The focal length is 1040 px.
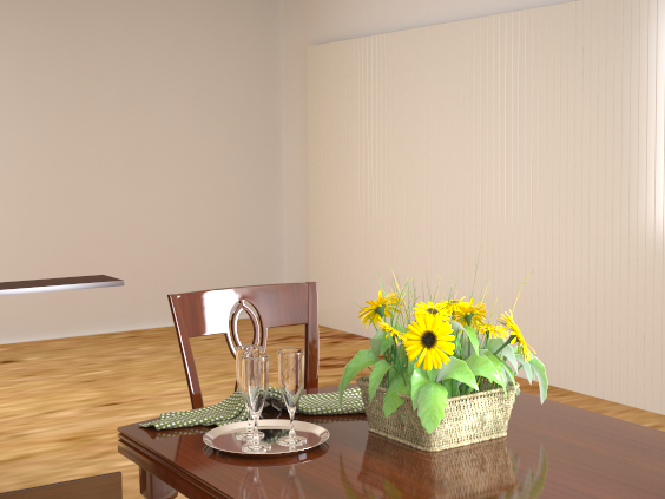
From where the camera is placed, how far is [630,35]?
15.8 feet

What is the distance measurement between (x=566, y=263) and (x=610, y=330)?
423 millimetres

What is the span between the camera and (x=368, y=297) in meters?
6.80

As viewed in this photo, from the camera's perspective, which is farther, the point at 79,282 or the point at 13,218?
the point at 13,218

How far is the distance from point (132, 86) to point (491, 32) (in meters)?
2.68

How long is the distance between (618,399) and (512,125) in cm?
153

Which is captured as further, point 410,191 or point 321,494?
point 410,191

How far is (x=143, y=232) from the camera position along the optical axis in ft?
23.7

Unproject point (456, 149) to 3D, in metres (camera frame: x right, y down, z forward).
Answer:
(0.71, -0.57, 5.94)

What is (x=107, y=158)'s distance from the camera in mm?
7062

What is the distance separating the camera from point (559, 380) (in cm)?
535

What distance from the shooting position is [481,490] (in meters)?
1.43

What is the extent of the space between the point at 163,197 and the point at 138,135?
0.47 m

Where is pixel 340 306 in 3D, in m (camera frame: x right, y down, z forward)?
(0.05, 0.38, 7.10)

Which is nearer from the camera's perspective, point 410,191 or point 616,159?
point 616,159

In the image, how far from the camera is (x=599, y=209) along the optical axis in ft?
16.5

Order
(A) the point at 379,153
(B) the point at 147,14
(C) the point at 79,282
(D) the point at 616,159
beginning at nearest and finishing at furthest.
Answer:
(C) the point at 79,282
(D) the point at 616,159
(A) the point at 379,153
(B) the point at 147,14

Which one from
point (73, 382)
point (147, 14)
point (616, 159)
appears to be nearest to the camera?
point (616, 159)

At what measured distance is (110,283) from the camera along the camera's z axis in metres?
3.42

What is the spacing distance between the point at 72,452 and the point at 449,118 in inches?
113

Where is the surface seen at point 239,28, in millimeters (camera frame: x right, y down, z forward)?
(-669, -1596, 7510)

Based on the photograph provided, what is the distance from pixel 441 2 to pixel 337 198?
1.58 metres

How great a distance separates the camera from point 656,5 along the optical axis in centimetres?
467
